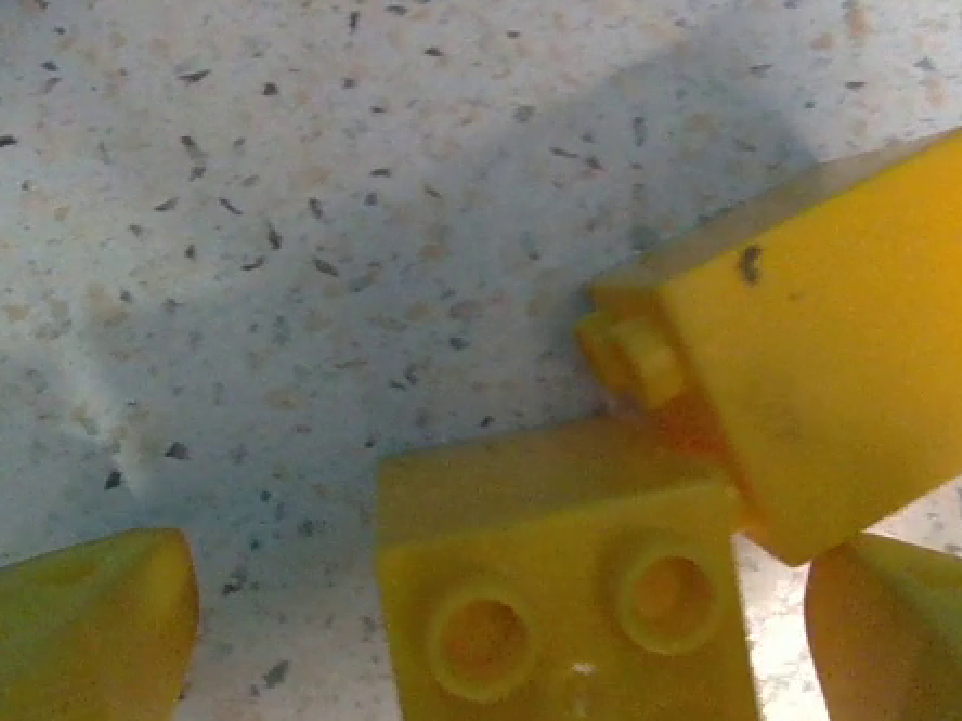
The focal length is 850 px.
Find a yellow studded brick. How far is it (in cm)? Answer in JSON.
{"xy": [562, 615], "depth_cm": 7.3}
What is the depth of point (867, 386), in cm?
8.3
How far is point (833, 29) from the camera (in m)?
0.117
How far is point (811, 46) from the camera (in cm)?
11.7
